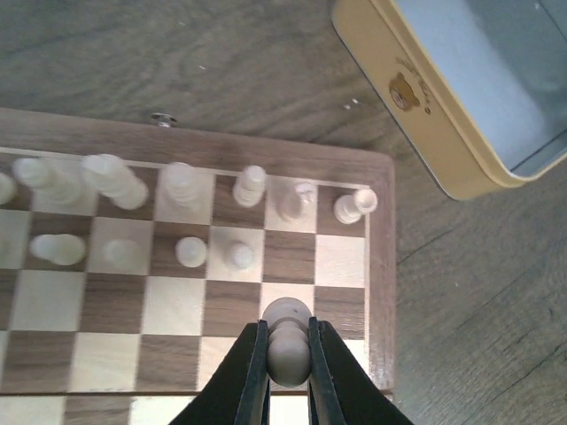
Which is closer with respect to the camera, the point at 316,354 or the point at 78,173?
the point at 316,354

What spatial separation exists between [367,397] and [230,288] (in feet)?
0.471

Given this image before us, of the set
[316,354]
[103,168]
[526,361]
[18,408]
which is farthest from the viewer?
[526,361]

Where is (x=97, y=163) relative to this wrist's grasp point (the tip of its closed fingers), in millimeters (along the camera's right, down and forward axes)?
(-76, -55, 42)

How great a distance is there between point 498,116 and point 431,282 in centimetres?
14.7

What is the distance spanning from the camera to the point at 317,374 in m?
0.066

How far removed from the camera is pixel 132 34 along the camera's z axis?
0.756 ft

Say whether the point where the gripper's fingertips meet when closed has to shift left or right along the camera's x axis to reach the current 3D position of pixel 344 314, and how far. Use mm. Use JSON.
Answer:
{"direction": "right", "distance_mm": 33}

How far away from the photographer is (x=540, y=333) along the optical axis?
9.94 inches

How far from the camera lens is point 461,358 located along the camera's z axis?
0.238 metres

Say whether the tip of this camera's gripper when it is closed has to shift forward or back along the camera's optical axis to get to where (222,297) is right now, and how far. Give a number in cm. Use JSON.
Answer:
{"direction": "forward", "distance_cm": 9.5}

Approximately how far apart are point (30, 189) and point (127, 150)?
5.2 cm

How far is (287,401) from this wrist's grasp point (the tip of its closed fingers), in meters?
0.114

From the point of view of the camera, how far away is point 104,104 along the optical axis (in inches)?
8.64

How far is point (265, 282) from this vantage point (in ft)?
0.642

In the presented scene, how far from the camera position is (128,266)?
183mm

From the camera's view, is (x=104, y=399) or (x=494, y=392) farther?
(x=494, y=392)

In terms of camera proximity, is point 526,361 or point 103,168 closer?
point 103,168

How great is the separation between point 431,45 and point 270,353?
282 millimetres

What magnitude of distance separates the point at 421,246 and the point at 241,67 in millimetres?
178

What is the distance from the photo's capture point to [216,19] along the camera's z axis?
0.244 meters

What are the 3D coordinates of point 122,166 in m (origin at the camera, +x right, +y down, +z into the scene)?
(-0.071, -0.021, 0.148)

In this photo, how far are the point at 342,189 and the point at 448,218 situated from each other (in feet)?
0.312

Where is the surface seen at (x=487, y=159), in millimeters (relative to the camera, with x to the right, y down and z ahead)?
(120, -33, 206)

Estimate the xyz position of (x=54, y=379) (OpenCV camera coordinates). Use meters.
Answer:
(-0.114, 0.080, 0.168)

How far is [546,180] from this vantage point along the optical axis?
0.905ft

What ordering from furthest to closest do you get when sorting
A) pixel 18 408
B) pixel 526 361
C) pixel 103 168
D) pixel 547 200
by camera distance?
pixel 547 200, pixel 526 361, pixel 18 408, pixel 103 168
